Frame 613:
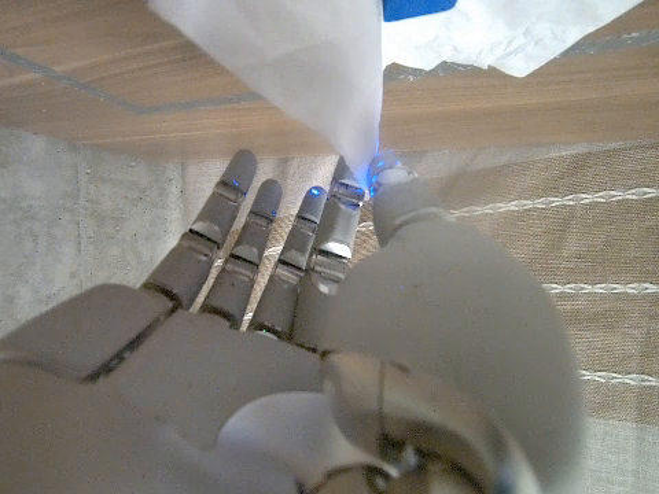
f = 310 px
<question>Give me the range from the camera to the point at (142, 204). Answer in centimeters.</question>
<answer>roughly 56.9 cm</answer>
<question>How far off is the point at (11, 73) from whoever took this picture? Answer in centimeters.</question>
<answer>roughly 21.4 cm</answer>
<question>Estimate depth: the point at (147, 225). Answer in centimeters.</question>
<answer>roughly 58.4 cm</answer>
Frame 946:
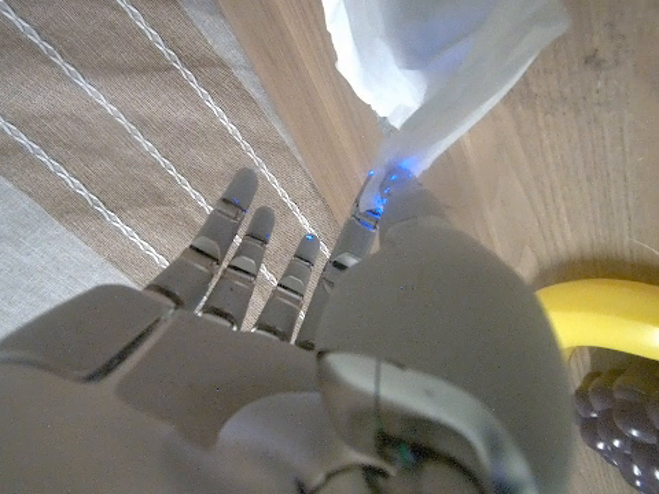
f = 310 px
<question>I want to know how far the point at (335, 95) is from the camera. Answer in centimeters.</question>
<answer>roughly 31.6 cm</answer>
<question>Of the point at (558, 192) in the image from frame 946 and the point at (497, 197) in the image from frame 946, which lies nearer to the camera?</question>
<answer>the point at (558, 192) in the image from frame 946</answer>
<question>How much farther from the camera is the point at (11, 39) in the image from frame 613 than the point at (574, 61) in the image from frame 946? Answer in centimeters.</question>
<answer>2.6 cm</answer>
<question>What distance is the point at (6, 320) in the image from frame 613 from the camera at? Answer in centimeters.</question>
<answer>roughly 35.9 cm</answer>
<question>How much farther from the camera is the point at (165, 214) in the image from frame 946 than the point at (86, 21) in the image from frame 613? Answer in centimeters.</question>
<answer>28.7 cm</answer>
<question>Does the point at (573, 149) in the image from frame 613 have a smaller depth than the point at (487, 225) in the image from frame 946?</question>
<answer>no</answer>
